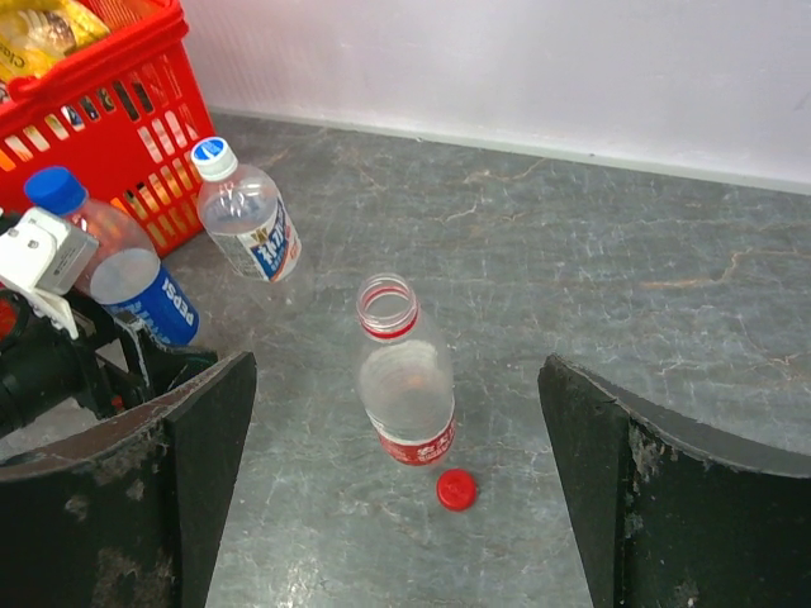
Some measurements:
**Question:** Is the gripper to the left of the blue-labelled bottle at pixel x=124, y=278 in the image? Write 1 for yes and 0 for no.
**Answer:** 0

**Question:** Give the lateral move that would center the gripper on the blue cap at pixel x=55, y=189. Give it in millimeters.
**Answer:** 218 mm left.

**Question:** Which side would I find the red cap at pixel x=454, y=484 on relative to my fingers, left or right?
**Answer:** Right.

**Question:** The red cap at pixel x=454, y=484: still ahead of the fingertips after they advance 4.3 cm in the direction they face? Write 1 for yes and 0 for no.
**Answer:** 1

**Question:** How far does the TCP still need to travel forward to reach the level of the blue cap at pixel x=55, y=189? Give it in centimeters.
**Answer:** About 17.7 cm.

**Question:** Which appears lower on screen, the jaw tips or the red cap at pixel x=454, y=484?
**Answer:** The red cap at pixel x=454, y=484.

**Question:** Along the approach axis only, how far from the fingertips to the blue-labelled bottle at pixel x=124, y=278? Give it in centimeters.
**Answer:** About 16.5 cm.

